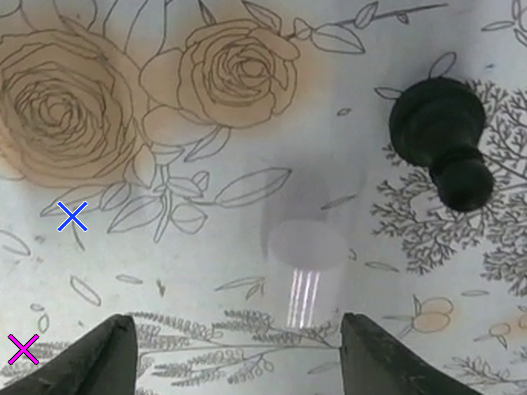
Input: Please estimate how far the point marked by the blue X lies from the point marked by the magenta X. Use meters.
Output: 0.057 m.
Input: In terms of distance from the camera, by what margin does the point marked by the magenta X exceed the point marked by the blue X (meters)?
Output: 0.030 m.
